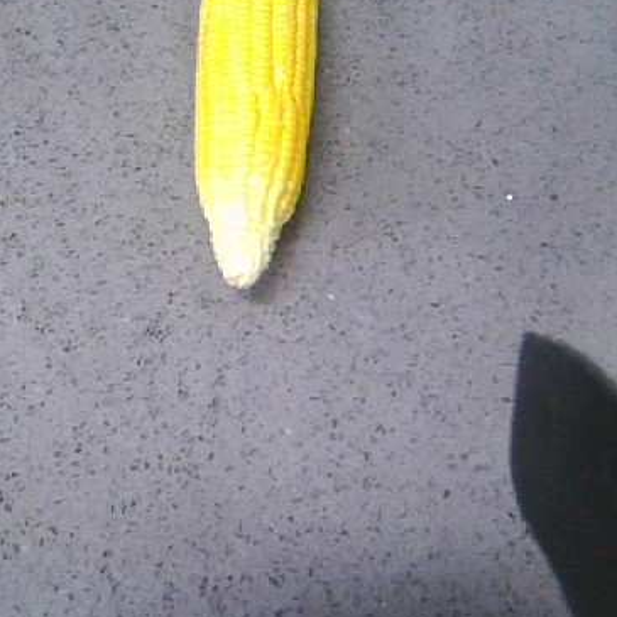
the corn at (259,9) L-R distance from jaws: right by 5 millimeters
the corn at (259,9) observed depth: 339 millimeters
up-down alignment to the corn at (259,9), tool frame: up by 25 millimeters
